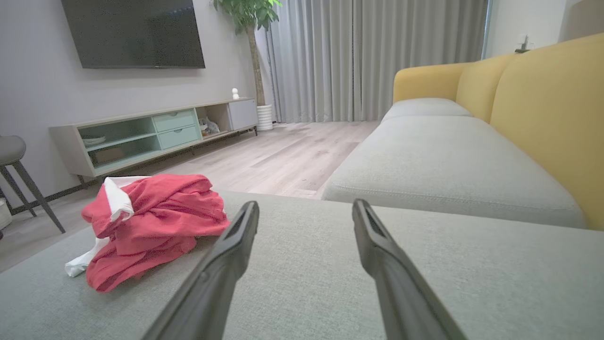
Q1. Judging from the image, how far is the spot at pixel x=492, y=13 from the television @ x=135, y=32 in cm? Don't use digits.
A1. Three hundred forty-five centimetres.

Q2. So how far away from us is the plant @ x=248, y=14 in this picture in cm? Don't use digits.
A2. Two hundred eighty-seven centimetres.

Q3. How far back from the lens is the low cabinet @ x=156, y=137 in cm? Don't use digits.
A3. One hundred ninety-four centimetres.

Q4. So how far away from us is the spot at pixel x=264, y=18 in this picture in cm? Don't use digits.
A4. Two hundred eighty-one centimetres.

